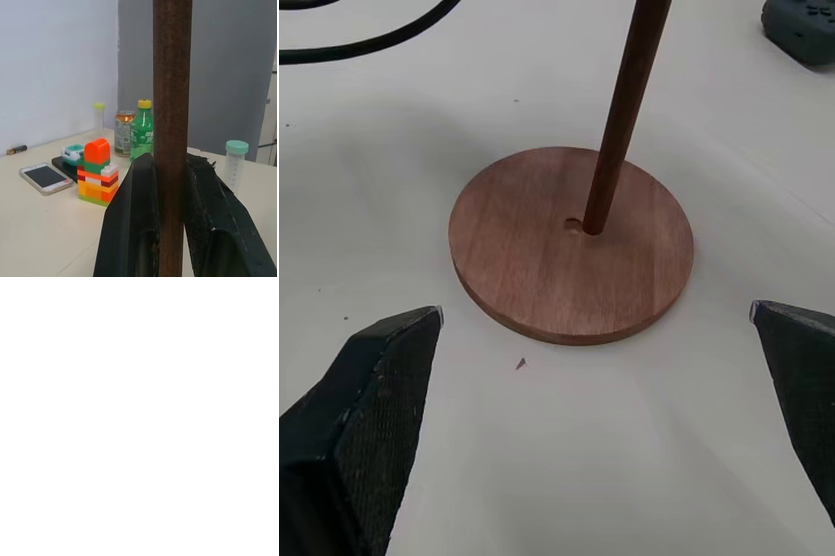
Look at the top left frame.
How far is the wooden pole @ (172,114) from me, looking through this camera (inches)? 3.0 in
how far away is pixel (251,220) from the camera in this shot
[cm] 6.2 cm
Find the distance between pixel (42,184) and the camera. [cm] 43.3 cm
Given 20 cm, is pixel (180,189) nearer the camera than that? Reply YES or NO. YES
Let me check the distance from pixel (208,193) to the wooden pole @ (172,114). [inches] 1.1 in
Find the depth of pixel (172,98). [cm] 7.6 cm
